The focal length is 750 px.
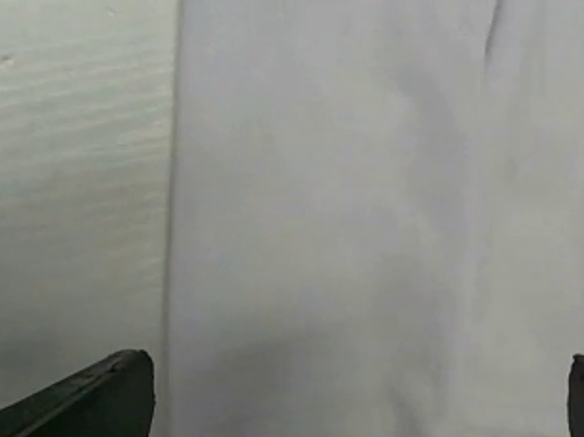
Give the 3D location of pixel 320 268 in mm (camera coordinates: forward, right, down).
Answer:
(256, 10, 17)

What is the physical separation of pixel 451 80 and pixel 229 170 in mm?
83

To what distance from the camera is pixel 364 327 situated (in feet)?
0.876

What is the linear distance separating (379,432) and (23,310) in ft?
0.442

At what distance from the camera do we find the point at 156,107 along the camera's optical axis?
22.7 cm

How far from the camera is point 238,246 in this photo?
0.244 metres

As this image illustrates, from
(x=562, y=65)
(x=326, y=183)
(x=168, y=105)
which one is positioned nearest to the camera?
(x=168, y=105)

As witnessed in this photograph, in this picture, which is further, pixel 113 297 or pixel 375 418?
pixel 375 418

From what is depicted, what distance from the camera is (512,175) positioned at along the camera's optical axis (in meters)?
0.275

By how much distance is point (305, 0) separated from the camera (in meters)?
0.235

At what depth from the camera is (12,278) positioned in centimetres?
22.4

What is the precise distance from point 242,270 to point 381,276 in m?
0.051

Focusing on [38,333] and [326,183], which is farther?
[326,183]

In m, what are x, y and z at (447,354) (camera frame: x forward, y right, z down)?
(0.283, 0.061, 0.053)

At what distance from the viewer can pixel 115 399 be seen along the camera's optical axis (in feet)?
0.437

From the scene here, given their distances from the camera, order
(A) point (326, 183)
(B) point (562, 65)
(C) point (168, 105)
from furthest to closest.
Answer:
(B) point (562, 65)
(A) point (326, 183)
(C) point (168, 105)

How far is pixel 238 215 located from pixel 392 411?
100 mm

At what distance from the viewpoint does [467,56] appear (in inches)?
10.13

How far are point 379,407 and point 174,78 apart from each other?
5.49 inches

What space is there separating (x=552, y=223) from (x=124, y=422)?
0.203 m

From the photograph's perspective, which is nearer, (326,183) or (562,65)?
(326,183)

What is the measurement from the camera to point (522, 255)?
0.285m

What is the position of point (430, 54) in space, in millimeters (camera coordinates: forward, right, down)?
(253, 47, -55)
